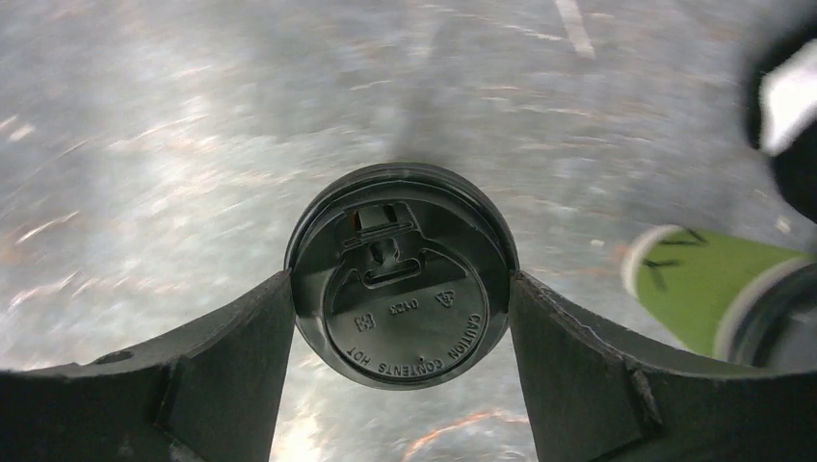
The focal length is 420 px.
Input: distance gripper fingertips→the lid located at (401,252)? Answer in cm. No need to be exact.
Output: 1 cm
